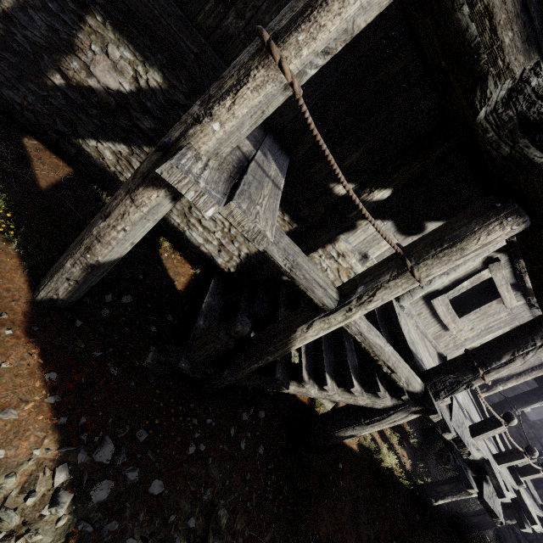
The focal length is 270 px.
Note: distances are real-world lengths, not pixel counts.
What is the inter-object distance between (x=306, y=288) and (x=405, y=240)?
3.12m

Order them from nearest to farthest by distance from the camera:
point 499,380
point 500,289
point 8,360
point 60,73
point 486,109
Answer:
point 486,109 < point 8,360 < point 60,73 < point 500,289 < point 499,380

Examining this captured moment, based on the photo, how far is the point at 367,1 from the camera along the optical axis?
168 cm

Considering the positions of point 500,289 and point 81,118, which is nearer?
point 81,118

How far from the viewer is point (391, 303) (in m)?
5.57

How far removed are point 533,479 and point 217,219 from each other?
1559 cm

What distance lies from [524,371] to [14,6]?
482 inches

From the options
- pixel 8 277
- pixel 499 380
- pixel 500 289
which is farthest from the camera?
pixel 499 380

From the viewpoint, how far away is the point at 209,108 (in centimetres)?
204

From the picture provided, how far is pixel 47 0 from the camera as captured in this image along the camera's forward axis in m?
3.33

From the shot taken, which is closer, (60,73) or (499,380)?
(60,73)

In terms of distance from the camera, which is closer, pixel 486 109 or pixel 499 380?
pixel 486 109

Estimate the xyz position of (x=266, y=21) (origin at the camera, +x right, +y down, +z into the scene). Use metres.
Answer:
(-0.06, -3.16, 3.43)

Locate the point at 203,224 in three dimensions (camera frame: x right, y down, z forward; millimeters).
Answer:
(-1261, -869, 5012)

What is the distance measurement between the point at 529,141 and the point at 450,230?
33.7 inches

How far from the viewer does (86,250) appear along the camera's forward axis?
2730 mm

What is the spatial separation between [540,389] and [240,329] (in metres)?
10.2

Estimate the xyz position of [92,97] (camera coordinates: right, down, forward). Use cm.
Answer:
(-258, -249, 390)

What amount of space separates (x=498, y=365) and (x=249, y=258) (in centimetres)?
420

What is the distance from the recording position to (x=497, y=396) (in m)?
13.0

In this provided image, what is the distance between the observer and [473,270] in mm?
5602

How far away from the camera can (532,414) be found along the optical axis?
72.7ft

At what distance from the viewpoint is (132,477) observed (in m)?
2.94
